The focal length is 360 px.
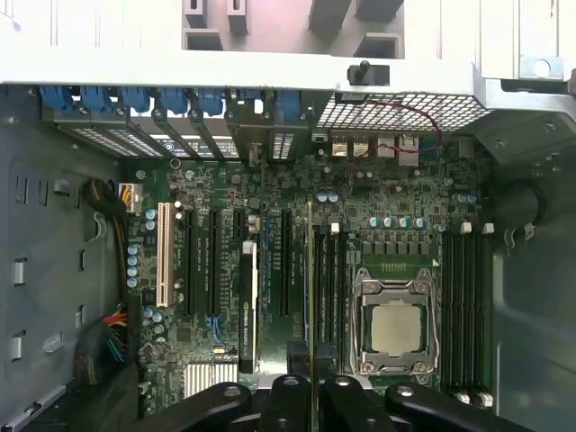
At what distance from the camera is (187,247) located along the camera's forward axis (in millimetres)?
303

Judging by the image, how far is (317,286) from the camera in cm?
30.9

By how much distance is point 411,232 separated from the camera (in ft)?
1.038

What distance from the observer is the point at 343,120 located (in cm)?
25.9

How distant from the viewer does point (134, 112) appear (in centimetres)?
19.8

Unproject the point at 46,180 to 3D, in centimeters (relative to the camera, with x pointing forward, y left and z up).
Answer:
(20.3, 13.8, 2.3)

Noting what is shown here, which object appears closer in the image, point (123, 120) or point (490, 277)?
point (123, 120)

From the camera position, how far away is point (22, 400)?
0.610 ft

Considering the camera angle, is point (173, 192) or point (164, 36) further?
point (164, 36)

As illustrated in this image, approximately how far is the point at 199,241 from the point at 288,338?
11.4 cm

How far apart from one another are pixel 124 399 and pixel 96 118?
193 millimetres

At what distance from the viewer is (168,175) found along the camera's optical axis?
0.306m

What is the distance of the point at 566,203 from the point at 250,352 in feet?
0.782

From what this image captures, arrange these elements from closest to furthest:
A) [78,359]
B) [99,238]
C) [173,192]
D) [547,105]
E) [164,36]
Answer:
[547,105] < [78,359] < [99,238] < [173,192] < [164,36]

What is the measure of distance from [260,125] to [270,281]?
0.151 m

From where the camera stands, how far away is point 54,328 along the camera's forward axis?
214mm

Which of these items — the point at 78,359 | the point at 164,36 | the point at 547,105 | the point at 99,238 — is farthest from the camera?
the point at 164,36

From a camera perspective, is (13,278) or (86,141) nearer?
(13,278)

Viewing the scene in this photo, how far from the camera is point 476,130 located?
0.269 meters

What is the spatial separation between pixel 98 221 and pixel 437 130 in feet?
0.827

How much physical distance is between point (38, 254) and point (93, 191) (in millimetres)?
58

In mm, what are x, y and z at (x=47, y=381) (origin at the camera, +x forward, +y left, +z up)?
(207, 140, -94)

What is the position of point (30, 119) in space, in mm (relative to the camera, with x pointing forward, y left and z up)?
(187, 136, 54)
